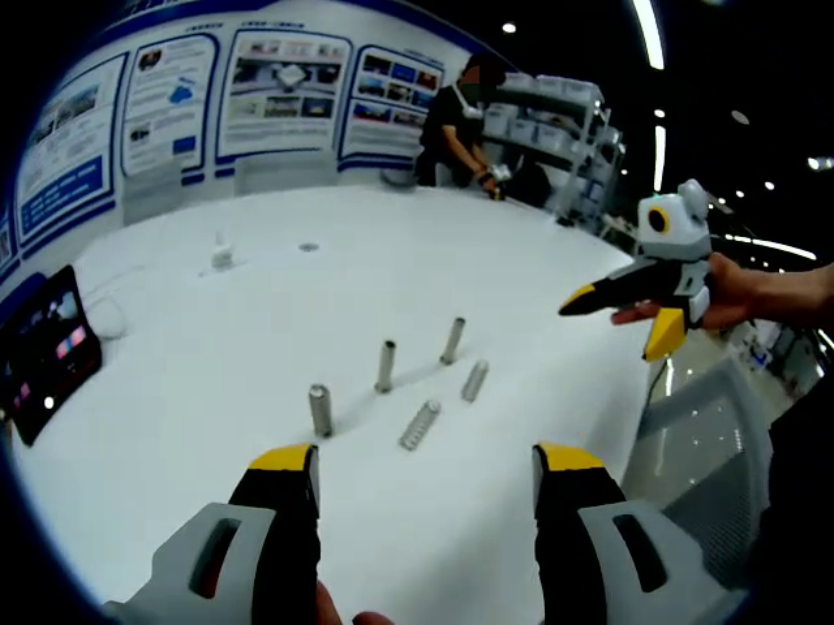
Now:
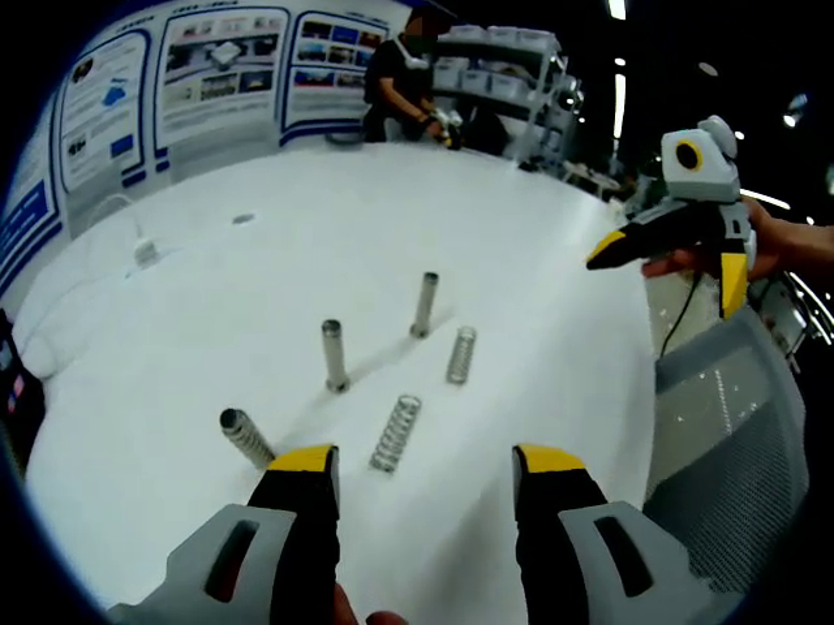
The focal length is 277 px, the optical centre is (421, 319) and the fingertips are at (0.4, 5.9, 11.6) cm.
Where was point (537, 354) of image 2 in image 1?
[535, 387]
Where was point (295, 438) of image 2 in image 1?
[346, 420]
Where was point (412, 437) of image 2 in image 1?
[429, 432]
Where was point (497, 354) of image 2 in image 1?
[504, 383]
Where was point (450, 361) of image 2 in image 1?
[465, 384]
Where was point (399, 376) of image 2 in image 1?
[427, 389]
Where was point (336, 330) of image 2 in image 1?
[391, 348]
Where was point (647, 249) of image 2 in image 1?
[616, 300]
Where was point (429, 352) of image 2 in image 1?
[451, 375]
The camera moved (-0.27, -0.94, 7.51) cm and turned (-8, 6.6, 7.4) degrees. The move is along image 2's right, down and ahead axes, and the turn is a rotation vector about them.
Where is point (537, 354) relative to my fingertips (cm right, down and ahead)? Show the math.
Match in image 1: (535, 387)
Lens distortion: too large to triangulate
Estimated depth ≈ 23.7 cm
Right of the camera ≈ 10.6 cm
Down from the camera ≈ 3.3 cm
Offset = (right, down, depth) - fingertips = (10.6, 3.3, 23.7) - (0.4, 5.9, 11.6) = (10.2, -2.6, 12.1) cm
Is that point where the fingertips would close? no
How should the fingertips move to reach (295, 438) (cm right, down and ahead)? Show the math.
Match in image 1: (346, 420)
Lens distortion: too large to triangulate
Estimated depth ≈ 14.8 cm
Right of the camera ≈ -7.9 cm
Down from the camera ≈ 7.4 cm
Offset = (right, down, depth) - fingertips = (-7.9, 7.4, 14.8) - (0.4, 5.9, 11.6) = (-8.3, 1.5, 3.2) cm
Is that point where the fingertips would close? no
